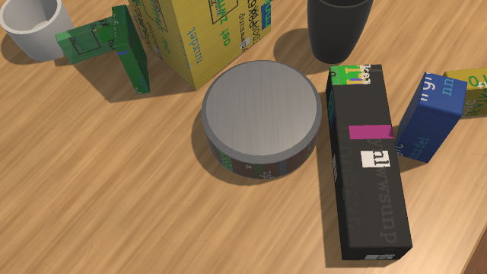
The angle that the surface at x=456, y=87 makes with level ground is 0°.
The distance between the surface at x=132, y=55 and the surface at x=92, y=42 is 69 mm.
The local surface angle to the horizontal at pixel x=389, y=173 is 0°.
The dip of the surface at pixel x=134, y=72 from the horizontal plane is 90°.
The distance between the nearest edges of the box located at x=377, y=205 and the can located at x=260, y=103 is 8 mm.
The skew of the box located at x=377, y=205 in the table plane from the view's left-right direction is 90°.
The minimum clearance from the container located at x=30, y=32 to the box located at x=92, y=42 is 5 mm.
